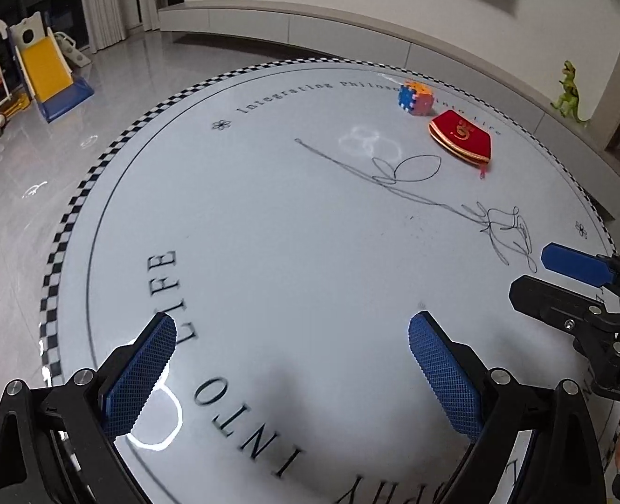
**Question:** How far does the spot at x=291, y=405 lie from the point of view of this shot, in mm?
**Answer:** 156 mm

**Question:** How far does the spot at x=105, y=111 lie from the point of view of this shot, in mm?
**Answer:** 1083 mm

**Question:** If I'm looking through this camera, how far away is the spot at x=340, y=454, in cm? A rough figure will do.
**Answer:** 14 cm

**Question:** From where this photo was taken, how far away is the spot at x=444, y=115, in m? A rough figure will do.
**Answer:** 0.32 m

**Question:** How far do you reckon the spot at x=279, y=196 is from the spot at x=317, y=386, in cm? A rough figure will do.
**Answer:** 16 cm

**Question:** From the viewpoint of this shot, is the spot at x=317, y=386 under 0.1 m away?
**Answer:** nope

